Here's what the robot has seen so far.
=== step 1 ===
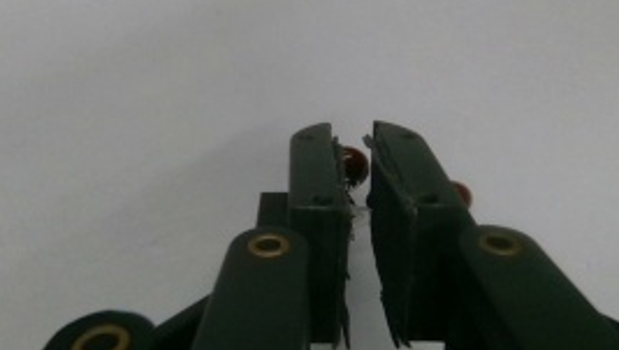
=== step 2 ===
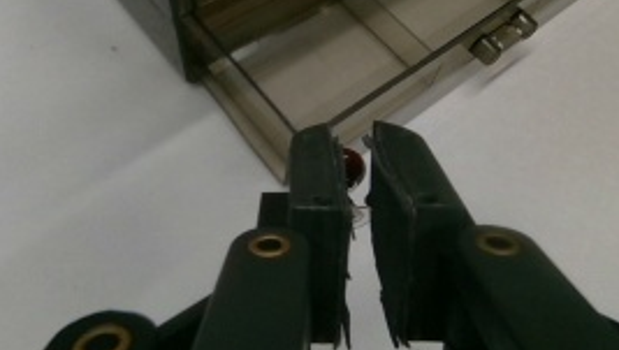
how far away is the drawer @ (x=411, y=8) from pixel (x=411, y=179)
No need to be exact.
Close to 18 centimetres.
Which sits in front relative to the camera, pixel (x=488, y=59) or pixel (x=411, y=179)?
Pixel (x=411, y=179).
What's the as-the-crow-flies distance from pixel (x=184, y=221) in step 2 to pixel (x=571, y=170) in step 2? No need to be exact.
That's roughly 15 centimetres.
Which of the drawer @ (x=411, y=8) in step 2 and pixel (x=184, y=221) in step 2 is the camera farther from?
The drawer @ (x=411, y=8) in step 2 is further away.
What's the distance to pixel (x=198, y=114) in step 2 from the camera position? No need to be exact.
20 centimetres from the camera.
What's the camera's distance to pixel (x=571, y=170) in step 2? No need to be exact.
That's 21 centimetres.
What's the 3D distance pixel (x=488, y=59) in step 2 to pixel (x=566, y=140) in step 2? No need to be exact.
My estimate is 5 centimetres.
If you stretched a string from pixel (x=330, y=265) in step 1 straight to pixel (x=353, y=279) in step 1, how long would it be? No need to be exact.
3 centimetres
